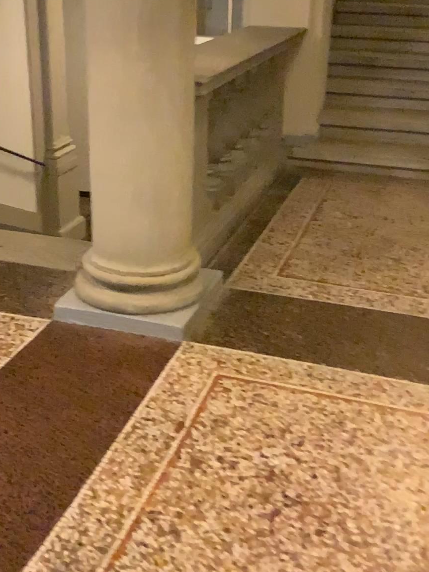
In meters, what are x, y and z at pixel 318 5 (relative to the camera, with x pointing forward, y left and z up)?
(4.76, -0.65, 1.74)

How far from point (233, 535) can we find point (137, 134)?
1.38 metres

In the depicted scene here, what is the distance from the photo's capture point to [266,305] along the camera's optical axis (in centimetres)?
317

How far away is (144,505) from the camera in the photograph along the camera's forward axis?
2085 mm

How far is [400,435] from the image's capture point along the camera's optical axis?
7.85 ft

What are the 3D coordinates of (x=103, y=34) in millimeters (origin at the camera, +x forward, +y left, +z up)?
(2568, 371, 839)

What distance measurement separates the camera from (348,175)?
489 cm

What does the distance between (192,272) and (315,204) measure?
1.58 m

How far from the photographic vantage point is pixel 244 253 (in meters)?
3.66

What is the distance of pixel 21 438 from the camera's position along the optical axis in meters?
2.33

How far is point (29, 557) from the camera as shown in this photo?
1907 millimetres

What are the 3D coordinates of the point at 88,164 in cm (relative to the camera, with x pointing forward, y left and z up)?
(278, 45, 43)

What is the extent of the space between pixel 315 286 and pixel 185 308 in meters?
0.68

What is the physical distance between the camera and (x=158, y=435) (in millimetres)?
2367

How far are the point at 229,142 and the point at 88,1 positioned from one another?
4.79 feet

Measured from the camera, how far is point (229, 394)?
8.45 feet

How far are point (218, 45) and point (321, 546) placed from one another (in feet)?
7.90
